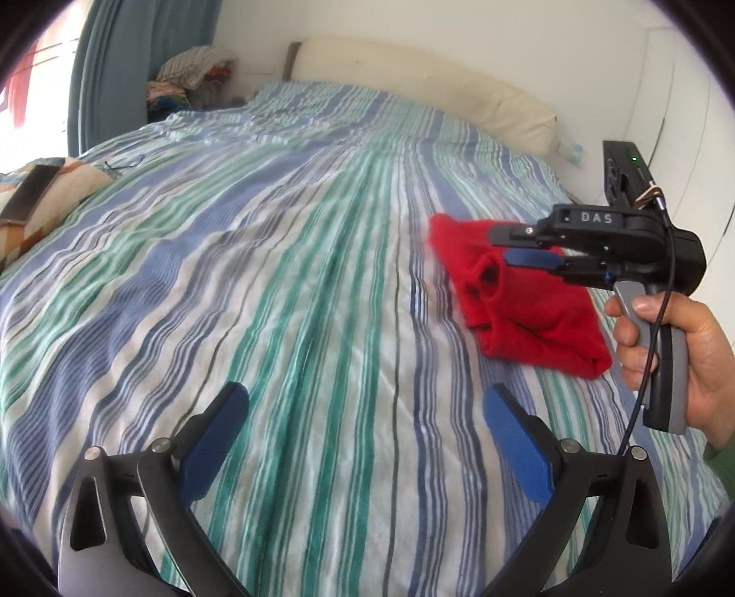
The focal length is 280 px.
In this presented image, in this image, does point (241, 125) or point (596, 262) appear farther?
point (241, 125)

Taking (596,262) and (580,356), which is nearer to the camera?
(596,262)

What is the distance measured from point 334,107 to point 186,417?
1403 millimetres

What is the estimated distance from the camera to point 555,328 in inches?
9.33

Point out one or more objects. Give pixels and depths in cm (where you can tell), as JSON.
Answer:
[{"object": "patterned pillow", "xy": [70, 188]}, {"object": "small red garment", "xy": [528, 294], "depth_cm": 24.0}, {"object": "cream headboard cushion", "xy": [414, 87], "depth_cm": 119.1}, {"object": "blue curtain", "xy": [115, 69]}, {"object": "striped bedspread", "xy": [276, 276], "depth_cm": 23.1}]

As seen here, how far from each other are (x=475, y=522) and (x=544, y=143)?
1.871 meters

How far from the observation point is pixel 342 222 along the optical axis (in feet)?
1.048

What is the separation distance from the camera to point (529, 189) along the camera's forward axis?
0.911 meters

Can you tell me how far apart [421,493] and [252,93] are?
2189mm

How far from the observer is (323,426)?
148mm

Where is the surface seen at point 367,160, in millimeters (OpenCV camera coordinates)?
(13, -318, 566)

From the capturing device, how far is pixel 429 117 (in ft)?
3.837

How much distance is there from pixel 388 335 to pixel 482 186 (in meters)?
0.640

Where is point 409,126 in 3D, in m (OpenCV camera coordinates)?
(0.223, -0.835, 1.118)

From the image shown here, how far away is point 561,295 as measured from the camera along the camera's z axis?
0.247 m

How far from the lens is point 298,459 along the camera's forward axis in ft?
0.428

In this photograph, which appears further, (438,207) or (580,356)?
(438,207)

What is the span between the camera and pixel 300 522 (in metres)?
0.106
